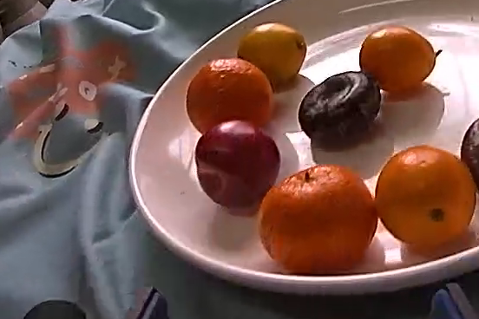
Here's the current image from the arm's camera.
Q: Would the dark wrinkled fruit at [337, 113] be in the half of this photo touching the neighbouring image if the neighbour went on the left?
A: no
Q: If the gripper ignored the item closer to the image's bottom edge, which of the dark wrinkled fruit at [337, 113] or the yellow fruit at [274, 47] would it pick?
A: the yellow fruit
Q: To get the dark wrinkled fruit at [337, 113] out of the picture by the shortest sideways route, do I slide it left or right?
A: right
